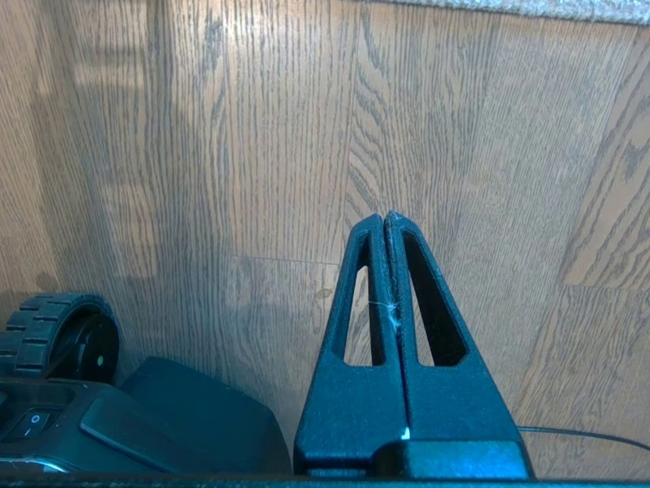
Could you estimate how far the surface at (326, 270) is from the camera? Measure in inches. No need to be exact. 20 inches
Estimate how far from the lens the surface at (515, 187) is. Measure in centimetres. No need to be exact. 44 centimetres
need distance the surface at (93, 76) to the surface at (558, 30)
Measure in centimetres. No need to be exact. 44 centimetres
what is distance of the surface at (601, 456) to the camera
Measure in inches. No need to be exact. 23 inches
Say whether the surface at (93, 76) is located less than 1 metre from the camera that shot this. yes
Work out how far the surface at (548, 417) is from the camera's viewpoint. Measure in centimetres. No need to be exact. 56 centimetres
